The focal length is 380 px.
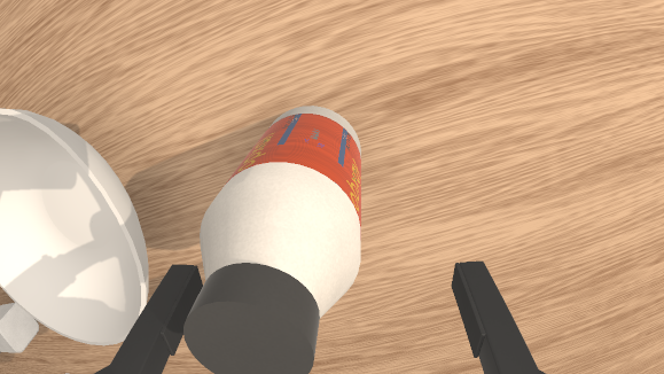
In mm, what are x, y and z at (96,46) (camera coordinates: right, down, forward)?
(-127, -76, 167)

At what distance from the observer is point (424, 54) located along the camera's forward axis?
0.529 ft

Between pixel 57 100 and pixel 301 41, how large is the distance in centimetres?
15.2

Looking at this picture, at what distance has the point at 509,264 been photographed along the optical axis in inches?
8.14

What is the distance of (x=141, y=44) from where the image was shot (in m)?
0.167

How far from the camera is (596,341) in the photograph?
235mm

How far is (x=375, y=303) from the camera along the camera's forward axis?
0.225 meters

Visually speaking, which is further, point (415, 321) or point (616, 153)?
point (415, 321)

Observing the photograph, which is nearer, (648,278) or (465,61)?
(465,61)

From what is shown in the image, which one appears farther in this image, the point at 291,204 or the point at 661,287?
the point at 661,287

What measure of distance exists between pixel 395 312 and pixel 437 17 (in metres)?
0.172

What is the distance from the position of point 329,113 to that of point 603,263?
202 mm

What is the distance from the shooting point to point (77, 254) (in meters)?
0.224

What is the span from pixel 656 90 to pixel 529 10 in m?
0.094

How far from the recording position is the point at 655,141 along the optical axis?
0.165 m

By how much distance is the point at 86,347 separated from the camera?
0.283 meters

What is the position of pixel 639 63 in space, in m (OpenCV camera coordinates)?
(0.164, -0.067, 0.148)
